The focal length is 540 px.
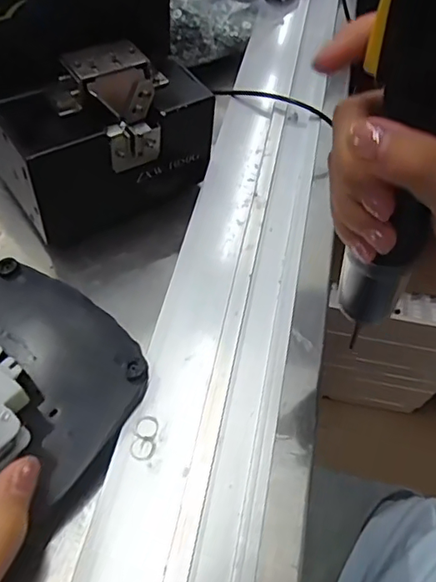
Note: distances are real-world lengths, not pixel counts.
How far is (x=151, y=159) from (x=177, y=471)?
19.4cm

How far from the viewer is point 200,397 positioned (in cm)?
28.7

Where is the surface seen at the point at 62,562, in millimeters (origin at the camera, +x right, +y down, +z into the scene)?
(-69, 124, 266)

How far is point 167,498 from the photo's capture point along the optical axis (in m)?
0.260

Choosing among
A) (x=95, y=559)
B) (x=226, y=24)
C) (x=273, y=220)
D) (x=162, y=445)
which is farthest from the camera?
(x=226, y=24)

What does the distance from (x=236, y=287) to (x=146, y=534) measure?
140 millimetres

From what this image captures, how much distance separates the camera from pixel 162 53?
36.5 centimetres

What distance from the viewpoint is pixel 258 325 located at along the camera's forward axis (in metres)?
0.313

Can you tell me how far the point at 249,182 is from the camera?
0.379 metres

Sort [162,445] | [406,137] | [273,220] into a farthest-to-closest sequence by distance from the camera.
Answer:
[273,220] → [162,445] → [406,137]

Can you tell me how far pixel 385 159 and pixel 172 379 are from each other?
0.163 m

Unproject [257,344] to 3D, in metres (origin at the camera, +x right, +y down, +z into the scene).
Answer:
(0.024, 0.029, 0.306)

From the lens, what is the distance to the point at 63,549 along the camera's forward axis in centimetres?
26.9

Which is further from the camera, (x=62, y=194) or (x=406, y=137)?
(x=62, y=194)

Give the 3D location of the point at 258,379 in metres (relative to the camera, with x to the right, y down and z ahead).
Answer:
(0.023, 0.047, 0.294)

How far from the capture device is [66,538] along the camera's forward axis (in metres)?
0.272

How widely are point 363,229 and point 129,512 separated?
0.165m

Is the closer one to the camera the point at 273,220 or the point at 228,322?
the point at 228,322

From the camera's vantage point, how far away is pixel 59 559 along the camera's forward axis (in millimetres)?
267

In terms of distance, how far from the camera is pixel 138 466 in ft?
0.879

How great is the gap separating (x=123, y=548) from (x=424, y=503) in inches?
11.09

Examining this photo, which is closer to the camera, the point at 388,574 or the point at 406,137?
the point at 406,137

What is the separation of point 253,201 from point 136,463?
184 mm
